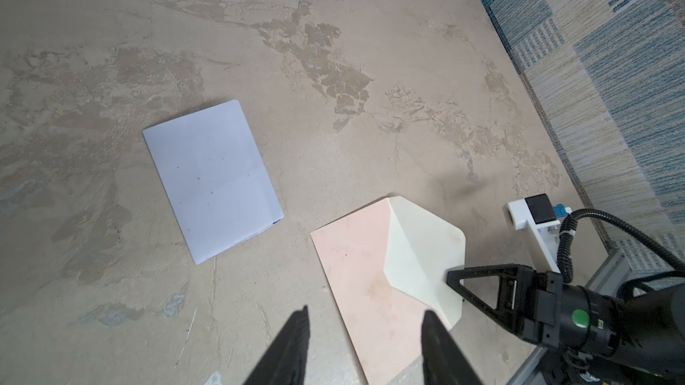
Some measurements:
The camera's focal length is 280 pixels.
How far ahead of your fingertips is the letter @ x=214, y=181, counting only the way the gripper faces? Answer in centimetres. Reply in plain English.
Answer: About 17.4 cm along the axis.
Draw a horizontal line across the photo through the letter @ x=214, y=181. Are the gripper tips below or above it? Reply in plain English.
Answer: The gripper tips appear below the letter @ x=214, y=181 in the photo.
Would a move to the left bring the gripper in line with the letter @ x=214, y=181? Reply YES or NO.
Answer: YES
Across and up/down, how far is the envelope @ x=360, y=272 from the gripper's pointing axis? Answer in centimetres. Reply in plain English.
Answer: Move 0.1 cm to the left and 15.5 cm down.
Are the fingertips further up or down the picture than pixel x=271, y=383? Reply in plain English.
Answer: The fingertips are further up in the picture.
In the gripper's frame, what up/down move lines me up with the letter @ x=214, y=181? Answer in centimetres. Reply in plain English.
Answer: In the gripper's frame, the vertical correction needed to align with the letter @ x=214, y=181 is 4.4 cm down.
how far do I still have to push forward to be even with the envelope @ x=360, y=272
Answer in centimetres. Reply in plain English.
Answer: Around 17.4 cm to go.
